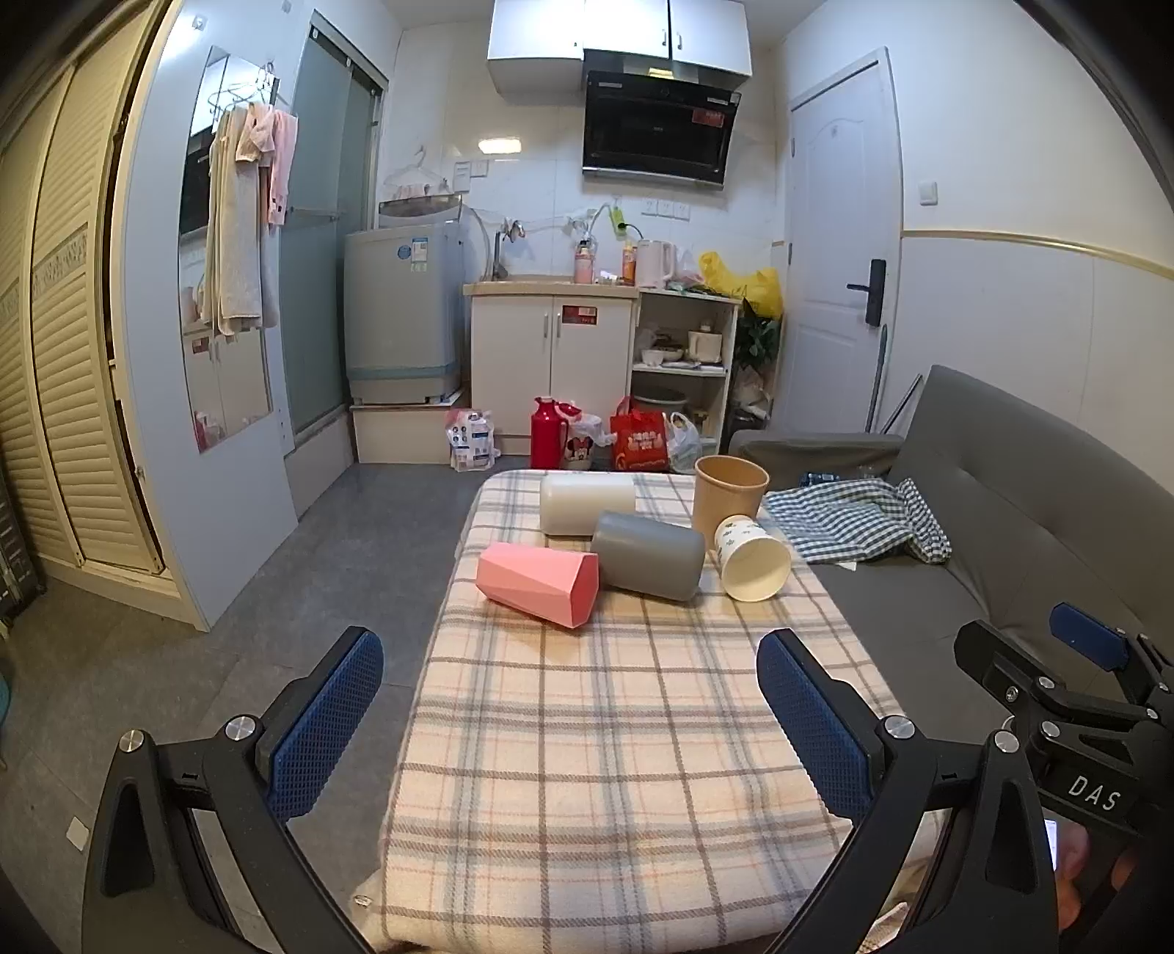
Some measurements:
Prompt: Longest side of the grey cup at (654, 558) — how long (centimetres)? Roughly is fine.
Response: 10

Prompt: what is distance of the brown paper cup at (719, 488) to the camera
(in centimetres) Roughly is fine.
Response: 47

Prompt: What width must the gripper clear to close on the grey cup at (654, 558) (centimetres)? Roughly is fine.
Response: 7

